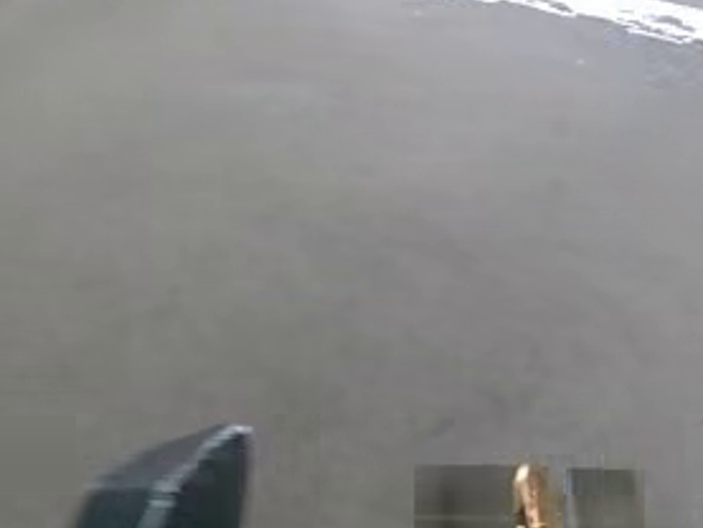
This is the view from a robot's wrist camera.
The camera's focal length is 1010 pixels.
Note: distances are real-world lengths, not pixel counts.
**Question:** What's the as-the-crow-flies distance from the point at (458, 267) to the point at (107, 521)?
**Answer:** Best guess: 12.7 cm.

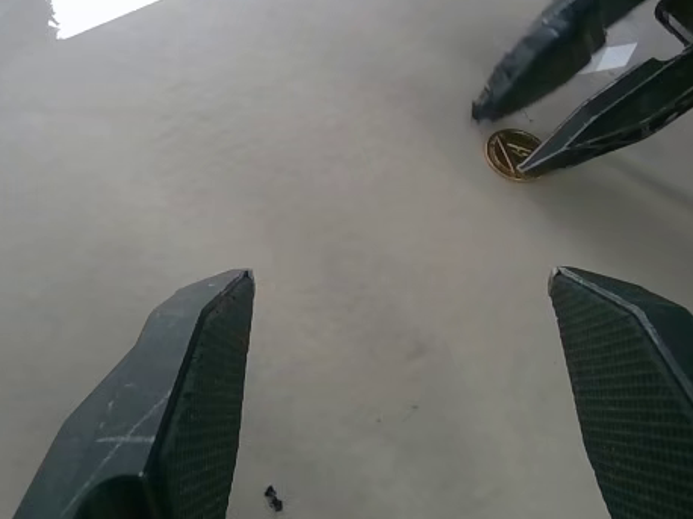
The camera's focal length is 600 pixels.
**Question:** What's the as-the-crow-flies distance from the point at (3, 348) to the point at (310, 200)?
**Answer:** Best guess: 8.7 cm.

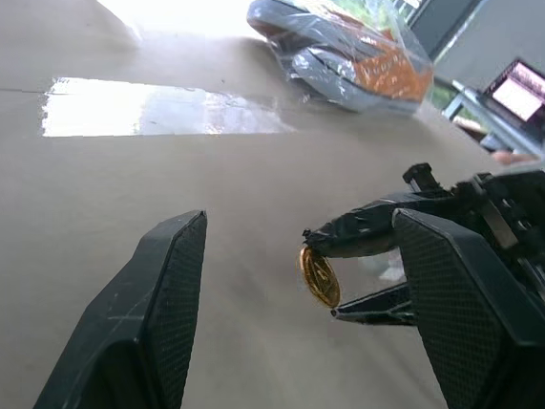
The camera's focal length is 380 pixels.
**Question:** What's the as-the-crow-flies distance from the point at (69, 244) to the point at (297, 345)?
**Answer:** Best guess: 9.8 cm.

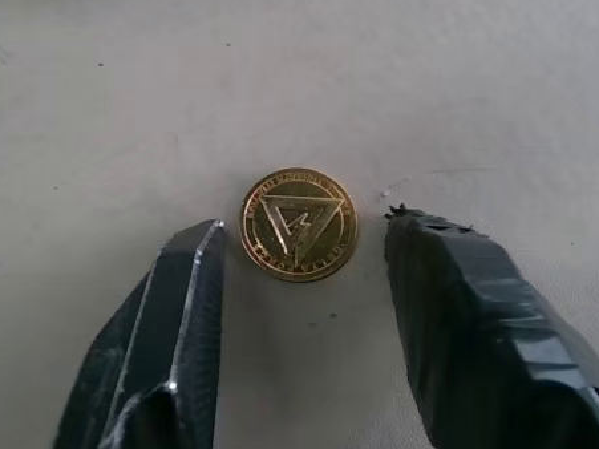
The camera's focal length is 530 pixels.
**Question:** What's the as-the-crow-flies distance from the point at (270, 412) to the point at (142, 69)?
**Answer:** Best guess: 7.9 cm.

